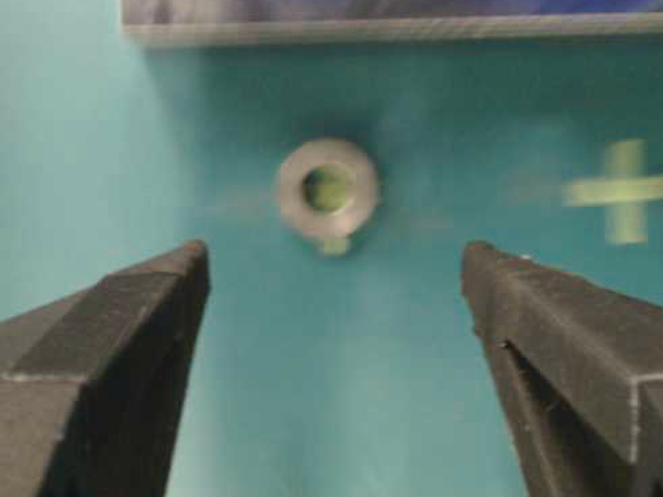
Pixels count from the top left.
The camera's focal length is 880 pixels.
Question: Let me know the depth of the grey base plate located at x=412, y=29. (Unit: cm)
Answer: 18.6 cm.

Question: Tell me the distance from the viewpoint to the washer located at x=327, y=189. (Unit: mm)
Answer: 204 mm.

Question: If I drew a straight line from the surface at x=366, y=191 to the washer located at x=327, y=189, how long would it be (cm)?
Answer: 0.9 cm.

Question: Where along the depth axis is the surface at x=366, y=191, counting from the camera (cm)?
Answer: 20.4 cm.

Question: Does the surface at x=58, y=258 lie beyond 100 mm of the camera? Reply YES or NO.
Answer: YES.

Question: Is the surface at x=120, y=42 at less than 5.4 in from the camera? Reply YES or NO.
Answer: NO.

